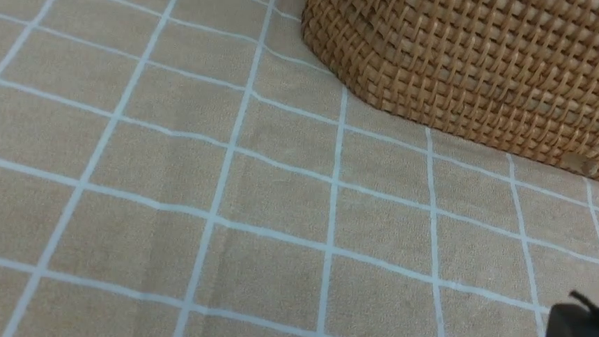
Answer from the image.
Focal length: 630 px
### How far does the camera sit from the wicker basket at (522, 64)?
0.280 m

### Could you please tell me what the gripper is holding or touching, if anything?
Nothing that can be seen

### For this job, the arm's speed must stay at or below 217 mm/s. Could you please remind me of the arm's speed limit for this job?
The arm's speed limit is 217 mm/s.

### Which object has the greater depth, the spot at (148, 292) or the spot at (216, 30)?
the spot at (216, 30)

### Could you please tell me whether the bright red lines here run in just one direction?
The lines are pale blue-white, and they cross.

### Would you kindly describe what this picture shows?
A brown woven basket, partly in view, sits on a beige surface with a pale blue-white grid pattern, and a dark gripper part shows at the lower right edge.

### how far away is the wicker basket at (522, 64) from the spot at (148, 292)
0.187 m

